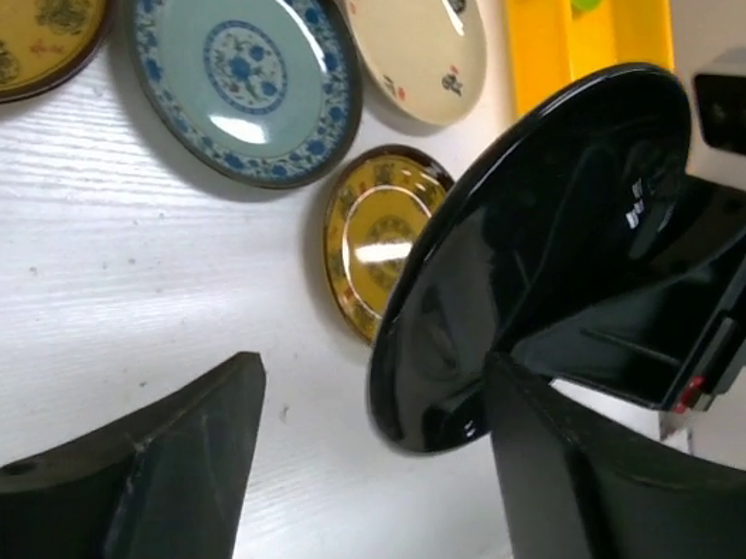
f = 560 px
As viewed by the camera, the gripper fingers sit, relative to the teal-patterned plate near (x=242, y=67), on the right.
Distance to the camera of the bin near (x=544, y=26), compared with the teal-patterned plate near (x=242, y=67): farther.
For the bin near (x=544, y=26) to line up with the gripper, a person would need to move it in this view to the left.
Taking the teal-patterned plate near (x=242, y=67) as reference, the cream plate near (x=415, y=34) appears on the right side in the photo.
